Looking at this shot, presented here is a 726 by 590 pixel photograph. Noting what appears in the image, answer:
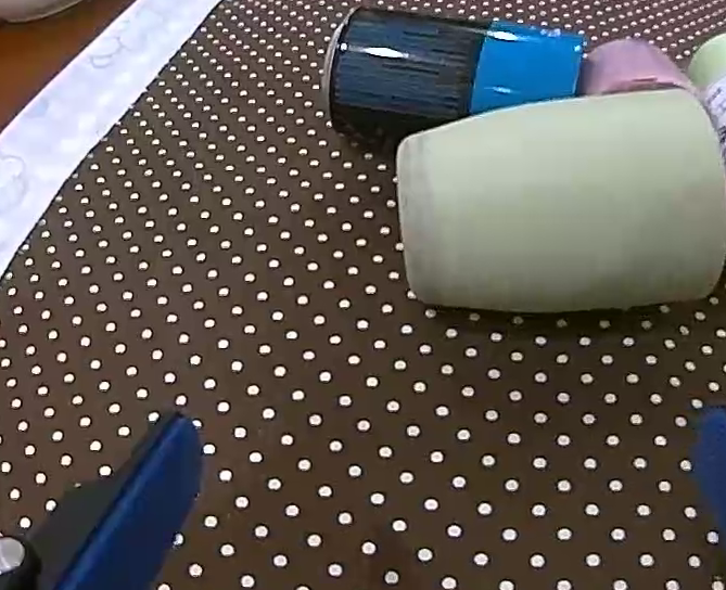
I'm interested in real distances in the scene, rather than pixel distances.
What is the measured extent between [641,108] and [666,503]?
0.424 ft

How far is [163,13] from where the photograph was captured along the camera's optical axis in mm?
448

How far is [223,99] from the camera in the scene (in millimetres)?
360

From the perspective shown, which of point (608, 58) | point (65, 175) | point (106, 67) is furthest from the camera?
point (106, 67)

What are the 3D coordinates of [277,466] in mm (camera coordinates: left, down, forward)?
(28, 55, 209)

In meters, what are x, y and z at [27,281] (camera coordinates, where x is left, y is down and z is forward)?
(0.149, -0.003, 0.270)

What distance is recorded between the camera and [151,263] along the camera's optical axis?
275 millimetres

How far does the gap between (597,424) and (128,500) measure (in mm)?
164

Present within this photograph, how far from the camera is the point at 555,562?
0.590ft

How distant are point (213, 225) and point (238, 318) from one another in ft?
0.185

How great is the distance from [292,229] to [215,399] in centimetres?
8.7

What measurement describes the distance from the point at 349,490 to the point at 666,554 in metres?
0.099

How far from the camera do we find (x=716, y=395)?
0.699 feet

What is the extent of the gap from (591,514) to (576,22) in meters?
0.345

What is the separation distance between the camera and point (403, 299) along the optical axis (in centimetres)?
25.4

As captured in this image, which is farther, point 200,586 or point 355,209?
point 355,209

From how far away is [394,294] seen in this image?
0.838ft

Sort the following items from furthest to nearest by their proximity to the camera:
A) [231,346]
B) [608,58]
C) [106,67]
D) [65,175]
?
[106,67] → [65,175] → [608,58] → [231,346]

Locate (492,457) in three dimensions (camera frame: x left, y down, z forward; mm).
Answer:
(-40, 52, 207)

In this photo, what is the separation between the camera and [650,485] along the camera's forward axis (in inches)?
7.58

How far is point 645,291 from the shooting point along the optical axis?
21.0 centimetres

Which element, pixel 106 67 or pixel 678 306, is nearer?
pixel 678 306

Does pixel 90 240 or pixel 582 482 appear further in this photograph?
pixel 90 240
